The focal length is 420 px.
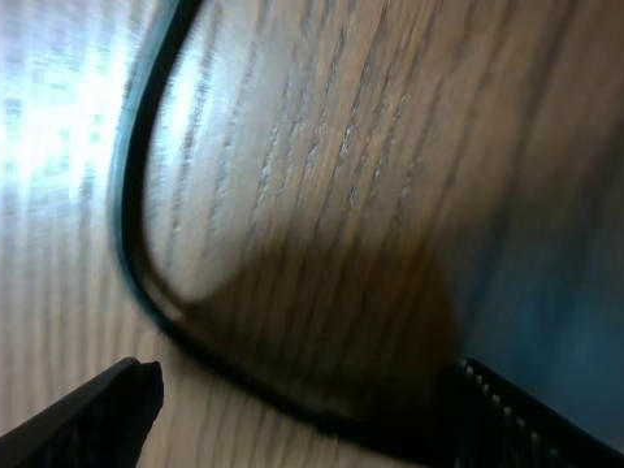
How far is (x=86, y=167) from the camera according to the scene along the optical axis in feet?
0.278

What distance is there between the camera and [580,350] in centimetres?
9.7

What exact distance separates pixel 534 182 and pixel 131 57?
8.0 cm

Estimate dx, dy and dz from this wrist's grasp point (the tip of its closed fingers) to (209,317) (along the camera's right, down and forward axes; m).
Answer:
(-0.020, -0.014, 0.002)

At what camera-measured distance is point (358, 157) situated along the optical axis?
8.2 centimetres

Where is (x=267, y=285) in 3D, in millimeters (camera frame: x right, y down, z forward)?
(-10, 11, 93)

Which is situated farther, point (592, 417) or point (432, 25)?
point (592, 417)

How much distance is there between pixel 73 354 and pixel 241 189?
62 mm

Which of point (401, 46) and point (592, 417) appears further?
point (592, 417)

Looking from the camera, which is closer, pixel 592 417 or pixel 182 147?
pixel 182 147

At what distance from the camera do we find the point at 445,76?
3.00 inches

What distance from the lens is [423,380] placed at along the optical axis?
101mm

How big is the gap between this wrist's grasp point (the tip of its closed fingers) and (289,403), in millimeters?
14

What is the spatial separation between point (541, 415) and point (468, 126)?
0.052 metres

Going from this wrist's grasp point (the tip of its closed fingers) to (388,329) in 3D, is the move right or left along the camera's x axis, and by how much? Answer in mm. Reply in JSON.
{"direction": "right", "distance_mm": 21}

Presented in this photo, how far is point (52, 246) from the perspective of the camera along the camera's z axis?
92mm

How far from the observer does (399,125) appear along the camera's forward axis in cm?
8.0

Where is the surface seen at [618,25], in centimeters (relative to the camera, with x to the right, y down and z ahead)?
(5.2, -3.5, 7.3)

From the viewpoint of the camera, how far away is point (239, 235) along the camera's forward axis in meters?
0.089

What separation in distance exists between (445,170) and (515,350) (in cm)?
4.7

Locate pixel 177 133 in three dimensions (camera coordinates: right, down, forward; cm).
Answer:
(-2.6, -2.0, 8.2)

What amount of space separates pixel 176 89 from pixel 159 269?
3.9cm

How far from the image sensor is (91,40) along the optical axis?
2.99 inches

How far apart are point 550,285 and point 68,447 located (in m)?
0.096
